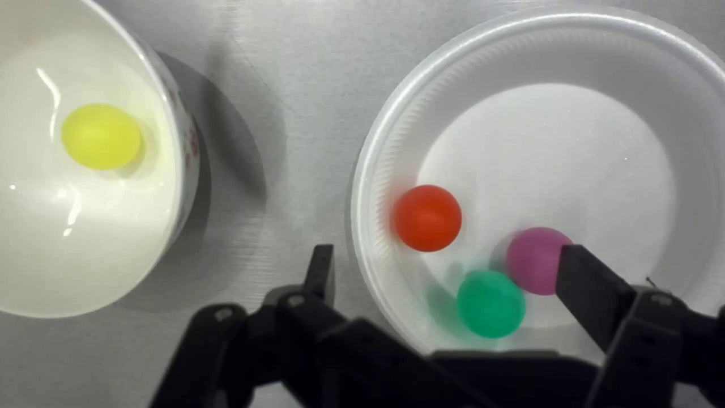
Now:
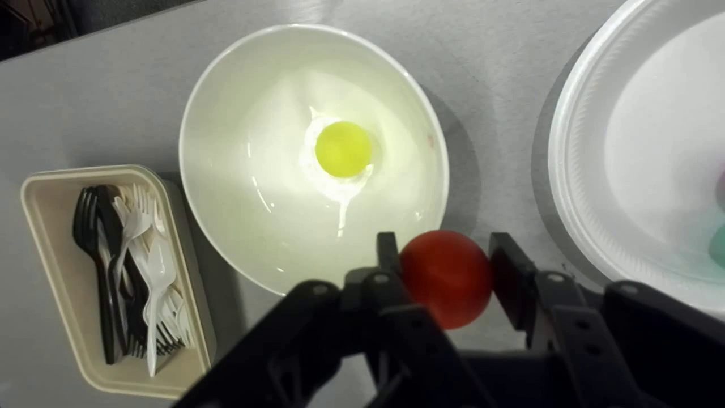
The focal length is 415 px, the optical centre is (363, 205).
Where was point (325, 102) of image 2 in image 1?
[96, 80]
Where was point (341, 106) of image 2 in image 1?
[114, 88]
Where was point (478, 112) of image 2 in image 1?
[269, 123]
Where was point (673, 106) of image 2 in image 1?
[449, 151]
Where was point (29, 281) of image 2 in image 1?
out of view
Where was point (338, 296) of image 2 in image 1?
on the gripper
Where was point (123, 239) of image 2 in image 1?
out of view
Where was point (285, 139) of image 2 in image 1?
[43, 114]
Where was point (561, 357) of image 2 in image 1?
on the gripper
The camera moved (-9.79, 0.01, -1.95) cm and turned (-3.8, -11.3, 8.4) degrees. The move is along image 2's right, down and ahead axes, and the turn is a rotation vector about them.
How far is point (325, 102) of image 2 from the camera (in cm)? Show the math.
Same point in image 1: (96, 80)
Lens distortion: small
Without the rotation = (96, 80) rotated by (3.8, 11.3, -8.4) degrees = (181, 95)
Shift in x = 181 − 325 = -144 px
Pixels from centre = 181 − 363 = -182 px
Depth = (focal length × move right − pixels from centre × move ahead) ÷ shift = (415 × (-9.79) − (-182) × (-1.95)) ÷ (-144) = (-4062.85 − 354.9) ÷ (-144) = -4417.75 ÷ (-144) = 30.7 cm
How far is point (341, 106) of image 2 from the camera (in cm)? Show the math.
Same point in image 1: (114, 88)
Lens distortion: small
Without the rotation = (114, 88) rotated by (3.8, 11.3, -8.4) degrees = (197, 100)
Shift in x = 197 − 341 = -144 px
Pixels from centre = 197 − 363 = -166 px
Depth = (focal length × move right − pixels from centre × move ahead) ÷ shift = (415 × (-9.79) − (-166) × (-1.95)) ÷ (-144) = (-4062.85 − 323.7) ÷ (-144) = -4386.55 ÷ (-144) = 30.5 cm
